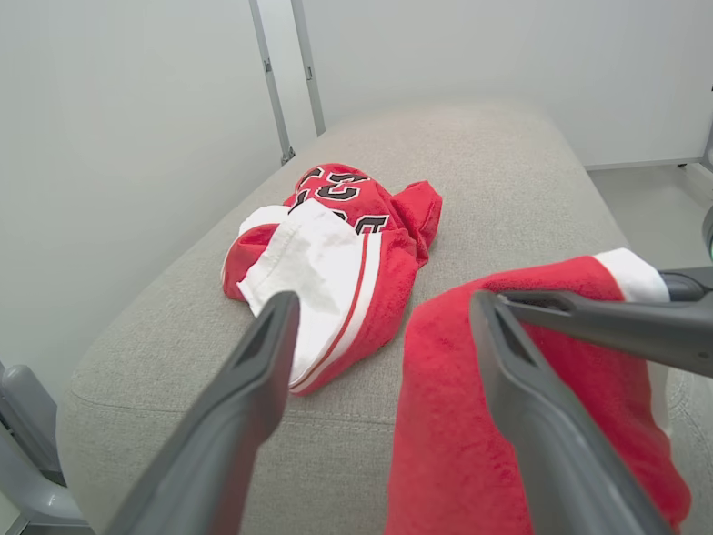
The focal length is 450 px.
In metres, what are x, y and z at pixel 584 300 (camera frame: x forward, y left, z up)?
(0.146, -0.078, -0.011)

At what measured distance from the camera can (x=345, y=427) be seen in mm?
306

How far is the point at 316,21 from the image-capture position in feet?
4.256

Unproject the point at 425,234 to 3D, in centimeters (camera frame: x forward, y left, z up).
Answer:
(40.7, -6.3, 3.1)

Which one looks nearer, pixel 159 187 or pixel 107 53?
pixel 107 53

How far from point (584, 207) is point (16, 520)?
0.814 m

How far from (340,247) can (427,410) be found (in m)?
0.202

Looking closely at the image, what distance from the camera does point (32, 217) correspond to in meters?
0.646

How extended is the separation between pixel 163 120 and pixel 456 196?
68.1 cm

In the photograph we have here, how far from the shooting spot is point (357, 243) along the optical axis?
35.3cm

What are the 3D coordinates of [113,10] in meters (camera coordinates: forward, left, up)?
(0.804, 0.424, 0.450)

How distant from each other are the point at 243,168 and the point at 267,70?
1.273 ft

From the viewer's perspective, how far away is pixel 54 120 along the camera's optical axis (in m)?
0.685

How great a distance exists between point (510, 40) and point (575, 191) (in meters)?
0.841

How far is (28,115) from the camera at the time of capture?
25.39 inches

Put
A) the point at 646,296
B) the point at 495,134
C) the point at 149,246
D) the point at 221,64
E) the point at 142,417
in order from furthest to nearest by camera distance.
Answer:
1. the point at 221,64
2. the point at 149,246
3. the point at 495,134
4. the point at 142,417
5. the point at 646,296

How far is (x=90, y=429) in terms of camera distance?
0.379 meters

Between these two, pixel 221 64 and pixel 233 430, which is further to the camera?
pixel 221 64

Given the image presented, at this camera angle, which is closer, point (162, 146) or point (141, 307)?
point (141, 307)

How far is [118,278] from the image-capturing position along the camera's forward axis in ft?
2.618

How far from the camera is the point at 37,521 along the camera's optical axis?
23.99 inches

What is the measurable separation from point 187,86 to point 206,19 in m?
0.207

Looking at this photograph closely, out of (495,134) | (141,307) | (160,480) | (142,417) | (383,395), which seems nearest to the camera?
(160,480)
